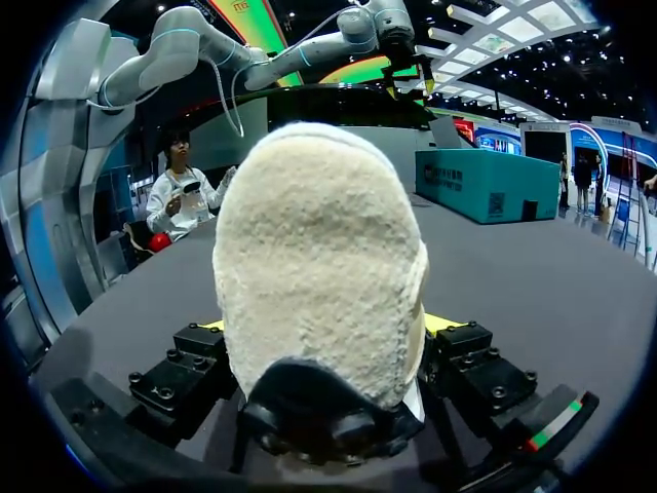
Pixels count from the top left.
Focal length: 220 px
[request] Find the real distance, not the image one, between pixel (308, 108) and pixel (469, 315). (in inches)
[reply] 105
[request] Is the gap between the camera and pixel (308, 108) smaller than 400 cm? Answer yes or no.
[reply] yes
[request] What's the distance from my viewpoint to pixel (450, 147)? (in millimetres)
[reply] 730
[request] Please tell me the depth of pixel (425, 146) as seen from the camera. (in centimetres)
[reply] 235
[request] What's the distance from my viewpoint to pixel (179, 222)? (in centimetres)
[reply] 109
